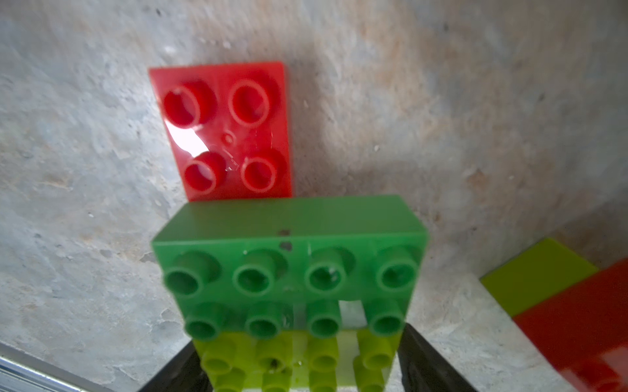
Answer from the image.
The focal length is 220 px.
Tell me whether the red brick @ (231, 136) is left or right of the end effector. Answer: left
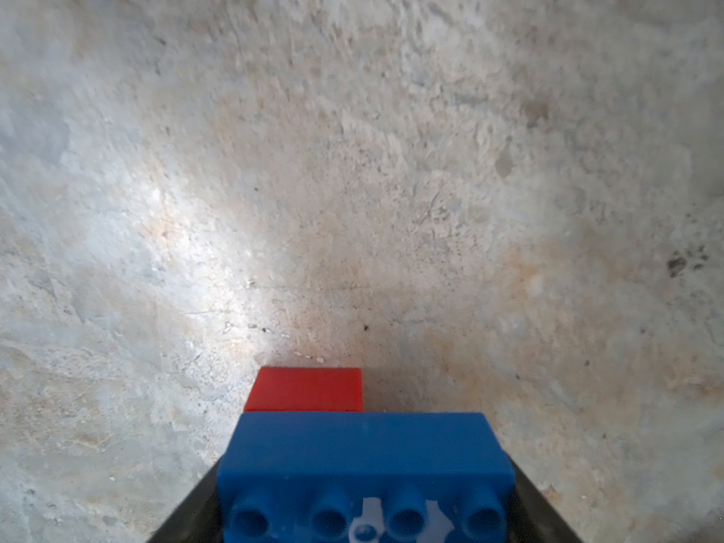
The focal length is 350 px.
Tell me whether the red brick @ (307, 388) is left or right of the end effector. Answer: left
